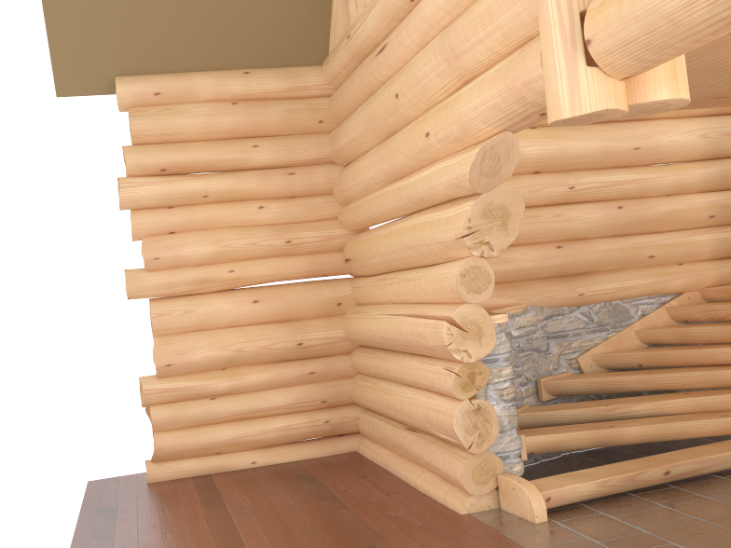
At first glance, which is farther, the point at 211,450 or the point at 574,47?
the point at 211,450

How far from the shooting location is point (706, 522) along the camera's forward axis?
5665 millimetres

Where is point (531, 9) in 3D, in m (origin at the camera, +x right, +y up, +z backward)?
(0.94, 1.50, -4.77)

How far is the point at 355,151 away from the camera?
8.64 m

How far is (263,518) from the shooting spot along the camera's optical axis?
6.88 metres

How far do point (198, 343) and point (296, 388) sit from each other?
1.22 meters

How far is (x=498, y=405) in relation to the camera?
21.7 feet

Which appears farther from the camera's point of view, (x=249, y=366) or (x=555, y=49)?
(x=249, y=366)

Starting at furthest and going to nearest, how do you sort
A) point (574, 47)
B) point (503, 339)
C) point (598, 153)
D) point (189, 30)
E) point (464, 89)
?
point (189, 30)
point (598, 153)
point (503, 339)
point (464, 89)
point (574, 47)

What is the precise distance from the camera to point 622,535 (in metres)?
5.57

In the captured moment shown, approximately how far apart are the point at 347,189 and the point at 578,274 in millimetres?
2528

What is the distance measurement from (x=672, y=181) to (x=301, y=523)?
4.97 meters

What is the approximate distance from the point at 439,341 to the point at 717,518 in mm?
2286

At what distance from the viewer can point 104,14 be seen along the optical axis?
8.40 meters

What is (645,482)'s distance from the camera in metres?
6.47

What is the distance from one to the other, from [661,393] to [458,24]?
4.70 meters

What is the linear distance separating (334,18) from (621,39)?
559cm

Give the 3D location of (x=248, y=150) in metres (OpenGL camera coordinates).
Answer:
(-1.29, 1.36, -9.07)

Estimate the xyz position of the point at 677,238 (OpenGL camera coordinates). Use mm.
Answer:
(3122, 358, -8417)

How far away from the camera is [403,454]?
7.93 meters

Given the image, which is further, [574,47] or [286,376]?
[286,376]

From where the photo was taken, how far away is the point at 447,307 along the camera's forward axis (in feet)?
21.9

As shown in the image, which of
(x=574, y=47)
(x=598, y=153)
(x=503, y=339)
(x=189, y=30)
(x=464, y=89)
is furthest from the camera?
(x=189, y=30)
